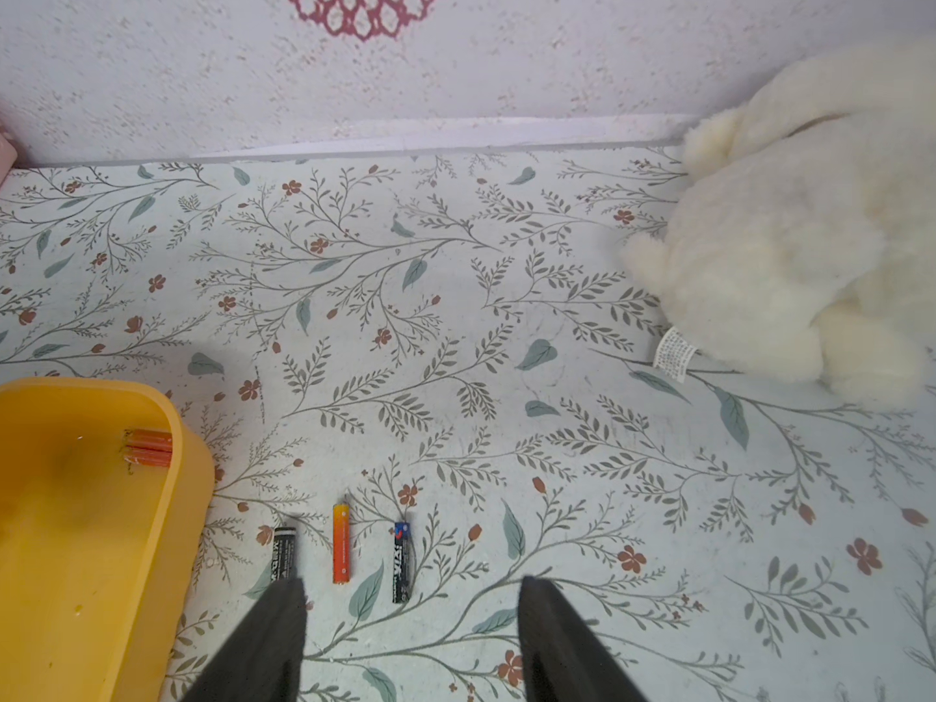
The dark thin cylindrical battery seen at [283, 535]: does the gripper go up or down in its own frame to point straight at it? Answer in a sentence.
In gripper coordinates, pointing straight at the dark thin cylindrical battery seen at [283, 535] requires the gripper to move down.
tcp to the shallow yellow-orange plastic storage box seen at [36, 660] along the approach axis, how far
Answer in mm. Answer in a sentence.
Counting only the direction the gripper points, the shallow yellow-orange plastic storage box seen at [36, 660] is ahead of the jaw tips by 98 mm.
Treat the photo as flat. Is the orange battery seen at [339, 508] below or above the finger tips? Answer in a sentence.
The orange battery seen at [339, 508] appears above the finger tips in the photo.
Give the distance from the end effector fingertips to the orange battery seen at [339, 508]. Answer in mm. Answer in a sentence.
The gap between the jaw tips and the orange battery seen at [339, 508] is about 196 mm.
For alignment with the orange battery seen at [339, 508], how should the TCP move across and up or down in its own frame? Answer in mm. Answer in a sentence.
In gripper coordinates, pointing the fingers straight at the orange battery seen at [339, 508] calls for a shift of 47 mm left and 119 mm down.
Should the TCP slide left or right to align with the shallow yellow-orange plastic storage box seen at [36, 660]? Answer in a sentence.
Relative to my fingers, the shallow yellow-orange plastic storage box seen at [36, 660] is on my left.
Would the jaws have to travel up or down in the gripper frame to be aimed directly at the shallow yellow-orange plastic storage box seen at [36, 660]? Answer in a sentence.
To aim directly at the shallow yellow-orange plastic storage box seen at [36, 660], the end effector must shift, in its own frame, down.
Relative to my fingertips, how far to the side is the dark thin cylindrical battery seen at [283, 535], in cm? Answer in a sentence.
In the left-right direction, the dark thin cylindrical battery seen at [283, 535] is displaced from the claw by 8.2 cm left.
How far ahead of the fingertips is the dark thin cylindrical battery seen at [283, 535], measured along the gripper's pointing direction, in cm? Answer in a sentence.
The approach depth from the fingertips to the dark thin cylindrical battery seen at [283, 535] is about 13.6 cm.
